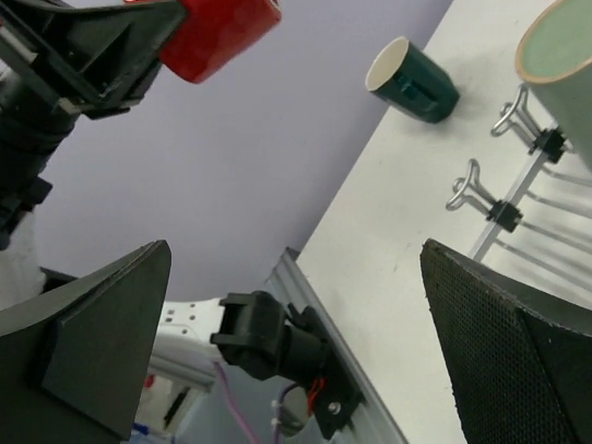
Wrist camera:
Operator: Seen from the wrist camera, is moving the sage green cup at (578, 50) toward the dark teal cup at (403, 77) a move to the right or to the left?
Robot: left
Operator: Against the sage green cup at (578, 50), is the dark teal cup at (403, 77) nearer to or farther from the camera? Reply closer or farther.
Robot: farther
